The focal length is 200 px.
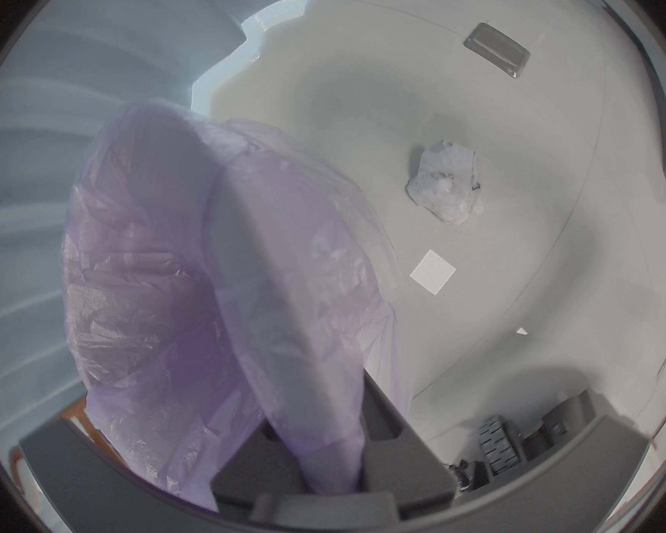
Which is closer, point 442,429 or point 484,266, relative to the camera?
point 484,266

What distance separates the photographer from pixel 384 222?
0.295 meters

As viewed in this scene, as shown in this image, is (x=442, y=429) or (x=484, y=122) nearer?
(x=484, y=122)

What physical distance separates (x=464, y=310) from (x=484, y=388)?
0.651 feet

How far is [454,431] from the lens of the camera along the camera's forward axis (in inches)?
13.12

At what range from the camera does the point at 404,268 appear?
0.985ft

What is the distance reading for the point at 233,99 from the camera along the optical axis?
1.002ft

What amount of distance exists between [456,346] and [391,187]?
295mm

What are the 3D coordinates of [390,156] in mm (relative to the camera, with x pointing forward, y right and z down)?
(272, 88, -170)

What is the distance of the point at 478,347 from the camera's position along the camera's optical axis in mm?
288

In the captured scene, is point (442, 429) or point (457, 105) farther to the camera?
point (442, 429)

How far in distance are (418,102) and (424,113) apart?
0.074 feet

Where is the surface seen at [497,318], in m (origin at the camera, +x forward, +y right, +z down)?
(0.270, 0.283, 0.091)

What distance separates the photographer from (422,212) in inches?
10.90

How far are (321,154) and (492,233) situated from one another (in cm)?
30.2

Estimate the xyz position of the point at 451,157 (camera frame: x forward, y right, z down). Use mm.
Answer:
(184, 133, -123)

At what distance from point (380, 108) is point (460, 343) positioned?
419 mm

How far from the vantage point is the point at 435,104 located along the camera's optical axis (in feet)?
0.770

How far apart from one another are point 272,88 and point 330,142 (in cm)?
17.6

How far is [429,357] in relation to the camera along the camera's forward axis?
0.316 meters

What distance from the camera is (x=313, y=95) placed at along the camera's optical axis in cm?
27.7
